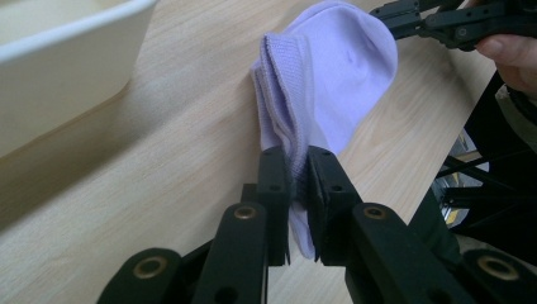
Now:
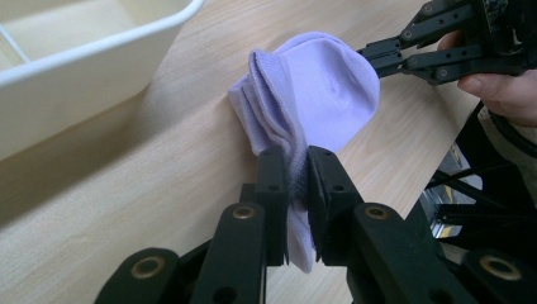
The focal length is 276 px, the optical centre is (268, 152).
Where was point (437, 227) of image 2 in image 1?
[444, 210]
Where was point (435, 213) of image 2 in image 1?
[441, 197]
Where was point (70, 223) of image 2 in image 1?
[46, 244]
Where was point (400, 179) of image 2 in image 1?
[409, 170]
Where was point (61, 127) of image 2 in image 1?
[26, 138]
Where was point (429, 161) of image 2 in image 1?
[438, 150]
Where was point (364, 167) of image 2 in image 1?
[369, 160]
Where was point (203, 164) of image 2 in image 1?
[194, 168]
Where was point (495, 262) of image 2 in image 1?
on the gripper
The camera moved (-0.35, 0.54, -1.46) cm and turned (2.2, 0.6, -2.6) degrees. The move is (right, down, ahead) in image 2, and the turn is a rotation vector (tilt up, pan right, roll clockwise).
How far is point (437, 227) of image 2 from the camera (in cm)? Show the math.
Same point in image 1: (444, 210)
Lens distortion: small
Corrected for the turn = (444, 210) rotated by (-2.2, -0.6, 2.6) degrees = (439, 229)
Disparity in x = 439 − 437 = 2 px, too small to triangulate
Depth by eye ≈ 126.3 cm
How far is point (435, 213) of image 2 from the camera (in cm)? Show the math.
Same point in image 1: (441, 197)
Lens distortion: small
Corrected for the turn = (441, 197) rotated by (-2.2, -0.6, 2.6) degrees = (436, 215)
Disparity in y = 215 − 213 = 2 px, too small to triangulate
Depth by eye ≈ 124.2 cm
